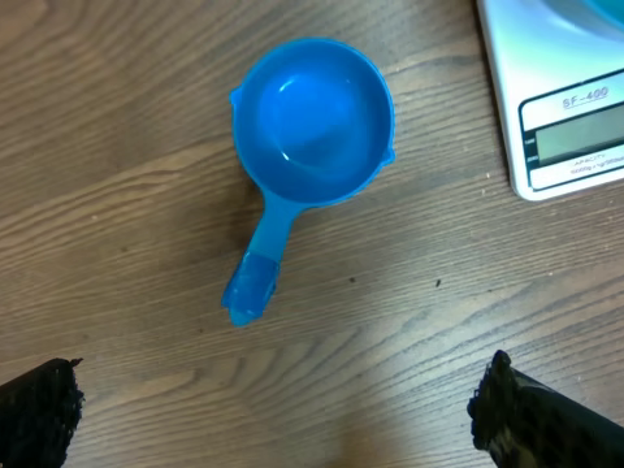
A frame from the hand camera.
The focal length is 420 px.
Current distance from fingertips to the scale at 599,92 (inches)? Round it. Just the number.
10

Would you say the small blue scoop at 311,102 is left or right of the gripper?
right

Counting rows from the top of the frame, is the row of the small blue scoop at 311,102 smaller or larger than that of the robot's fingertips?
smaller

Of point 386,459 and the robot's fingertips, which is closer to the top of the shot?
the robot's fingertips

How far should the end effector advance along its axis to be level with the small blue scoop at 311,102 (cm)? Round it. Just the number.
20

